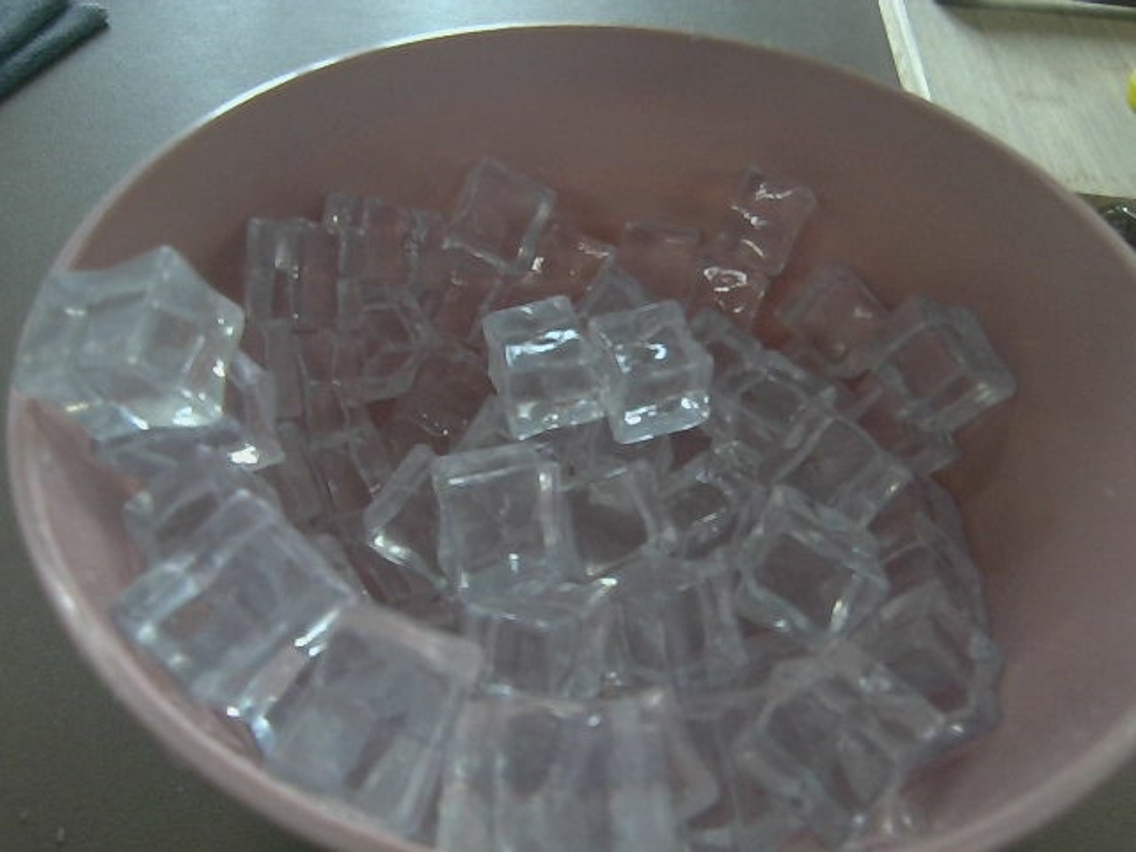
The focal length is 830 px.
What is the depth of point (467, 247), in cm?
22.4
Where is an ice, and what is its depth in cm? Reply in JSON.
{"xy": [109, 368], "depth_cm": 13.5}
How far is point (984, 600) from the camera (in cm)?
17.5
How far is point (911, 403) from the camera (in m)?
0.202
